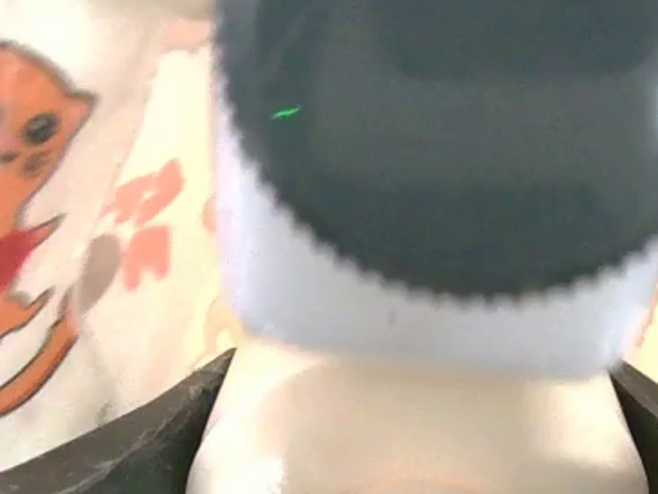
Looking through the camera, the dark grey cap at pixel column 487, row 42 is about 4 cm away.
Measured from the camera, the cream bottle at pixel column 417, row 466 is 9 cm away.
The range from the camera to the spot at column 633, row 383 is 11 cm.
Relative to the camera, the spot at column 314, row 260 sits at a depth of 7 cm.
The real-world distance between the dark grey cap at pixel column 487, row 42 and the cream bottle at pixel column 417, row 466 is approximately 6 cm.
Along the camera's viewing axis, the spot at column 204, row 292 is 15 cm out.
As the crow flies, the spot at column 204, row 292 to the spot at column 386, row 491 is 8 cm.
